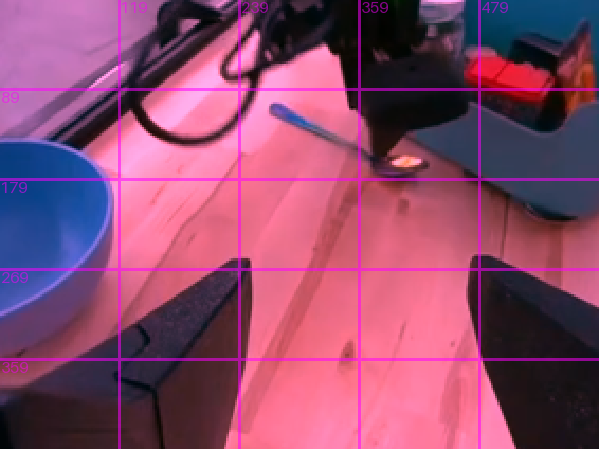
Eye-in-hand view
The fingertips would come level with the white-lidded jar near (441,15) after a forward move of 15.1 in.
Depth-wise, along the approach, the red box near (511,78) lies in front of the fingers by 12.5 in.
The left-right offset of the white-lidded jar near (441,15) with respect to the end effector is 3.9 in right.
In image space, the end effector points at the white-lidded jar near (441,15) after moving up.
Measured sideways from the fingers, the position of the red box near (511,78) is 5.7 in right.
